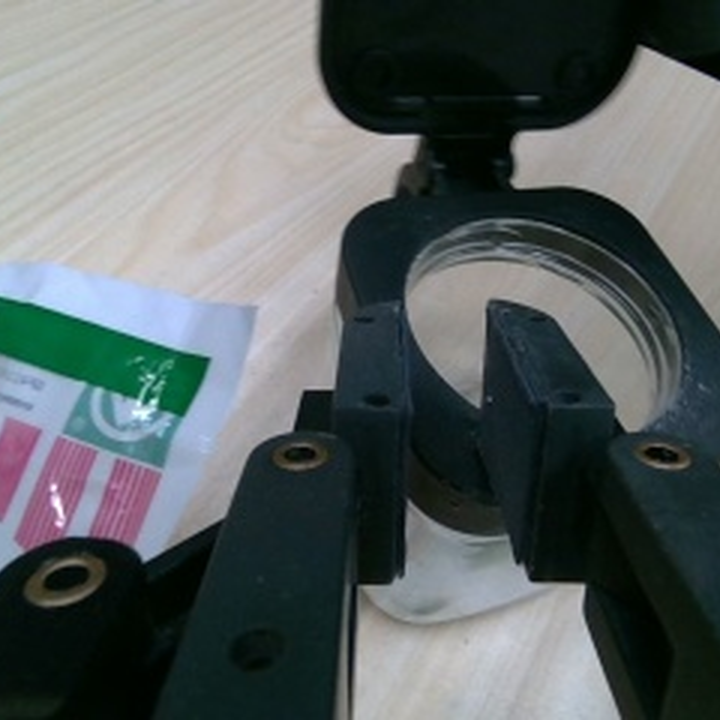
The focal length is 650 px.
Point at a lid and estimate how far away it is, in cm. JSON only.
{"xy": [448, 67], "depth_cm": 13.8}
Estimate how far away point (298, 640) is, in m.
0.048
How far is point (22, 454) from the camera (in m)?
0.119
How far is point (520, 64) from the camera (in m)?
0.141
